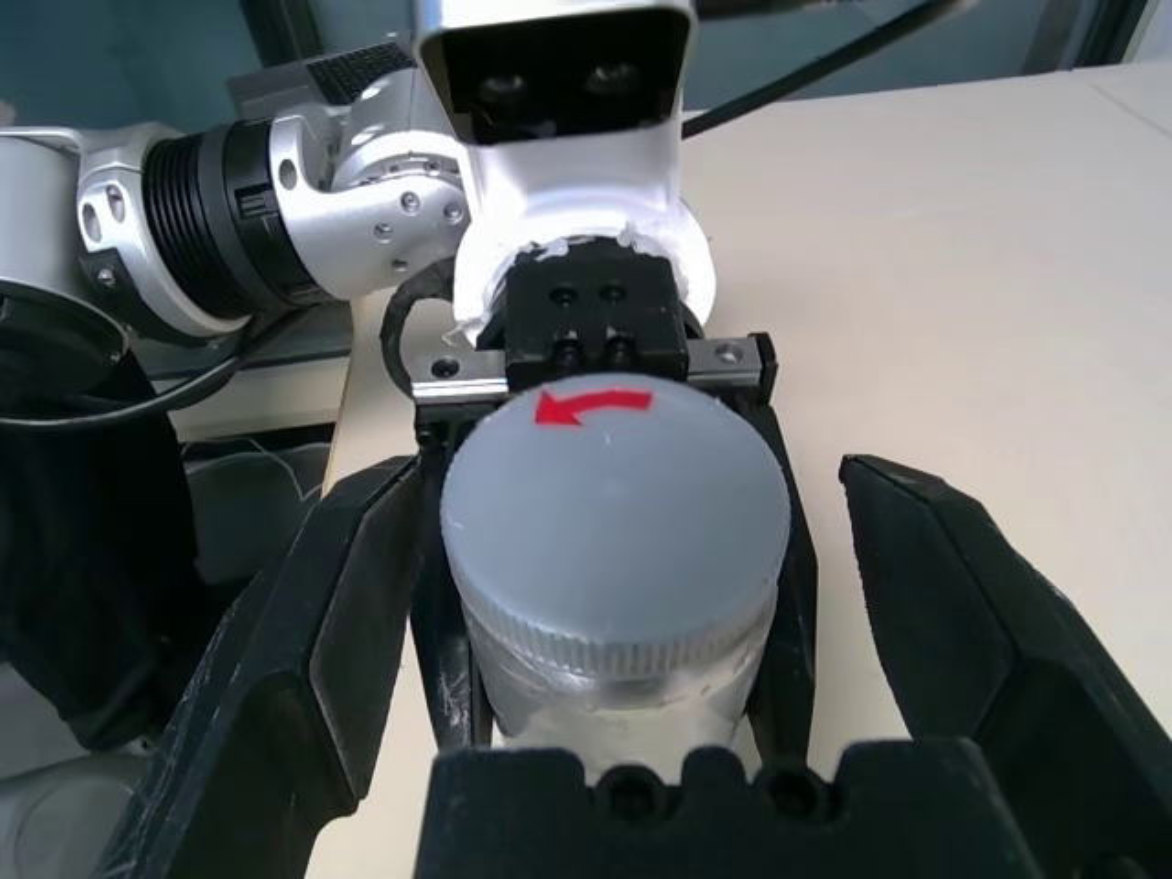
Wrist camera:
What depth would a depth sensor at the camera report for the grey round cap at column 616, row 508? Answer in a sentence.
From where the picture was taken, the grey round cap at column 616, row 508 is about 10 cm away.
narrower than 3 cm, the grey round cap at column 616, row 508? Answer yes or no.
No
